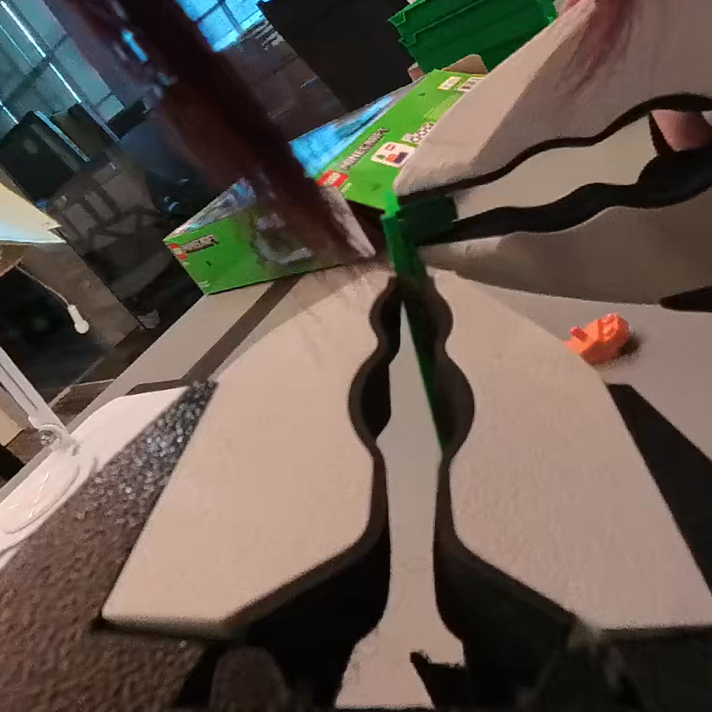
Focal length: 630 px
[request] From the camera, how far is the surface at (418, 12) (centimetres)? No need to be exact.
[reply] 70 centimetres
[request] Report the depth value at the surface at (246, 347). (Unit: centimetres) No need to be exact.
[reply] 52 centimetres
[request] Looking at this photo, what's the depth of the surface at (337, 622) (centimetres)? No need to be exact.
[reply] 7 centimetres
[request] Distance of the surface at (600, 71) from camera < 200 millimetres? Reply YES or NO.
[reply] YES
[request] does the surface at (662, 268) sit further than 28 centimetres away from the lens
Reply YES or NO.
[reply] NO
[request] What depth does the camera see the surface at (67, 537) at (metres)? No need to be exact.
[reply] 0.08 metres
